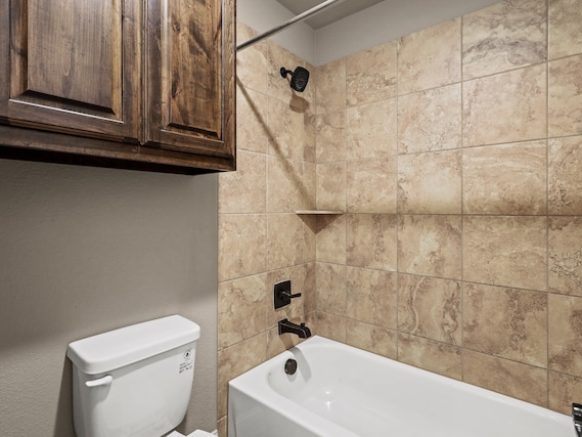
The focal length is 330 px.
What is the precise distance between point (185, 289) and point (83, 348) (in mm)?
440

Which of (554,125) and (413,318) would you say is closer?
(554,125)

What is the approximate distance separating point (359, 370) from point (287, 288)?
2.05 ft

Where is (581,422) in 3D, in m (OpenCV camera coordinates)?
(0.58, 0.41, 0.66)

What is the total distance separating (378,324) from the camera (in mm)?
1891

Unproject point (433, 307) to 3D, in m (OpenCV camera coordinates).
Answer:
(0.73, 0.46, 1.69)

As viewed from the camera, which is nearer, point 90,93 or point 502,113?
point 90,93

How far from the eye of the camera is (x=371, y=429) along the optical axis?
170 centimetres

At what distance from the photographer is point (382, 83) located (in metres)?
1.85

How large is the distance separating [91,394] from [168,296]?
43 cm

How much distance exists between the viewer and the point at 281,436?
137 centimetres

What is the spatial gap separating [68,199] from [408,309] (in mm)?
1620

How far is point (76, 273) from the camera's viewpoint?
1130mm

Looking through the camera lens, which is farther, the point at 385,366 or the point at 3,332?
the point at 385,366

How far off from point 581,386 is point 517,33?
151 centimetres

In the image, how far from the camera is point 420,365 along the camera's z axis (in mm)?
1742

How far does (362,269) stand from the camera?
1.95m

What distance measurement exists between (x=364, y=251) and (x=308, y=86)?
1.10 m

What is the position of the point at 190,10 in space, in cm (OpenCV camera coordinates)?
(-31, -64, 103)

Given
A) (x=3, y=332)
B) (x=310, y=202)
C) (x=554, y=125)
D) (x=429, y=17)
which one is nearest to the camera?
(x=3, y=332)

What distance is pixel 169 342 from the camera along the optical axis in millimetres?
1177

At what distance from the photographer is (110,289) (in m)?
1.21

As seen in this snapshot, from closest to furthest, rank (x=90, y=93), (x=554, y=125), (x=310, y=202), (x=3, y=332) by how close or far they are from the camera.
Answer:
1. (x=90, y=93)
2. (x=3, y=332)
3. (x=554, y=125)
4. (x=310, y=202)
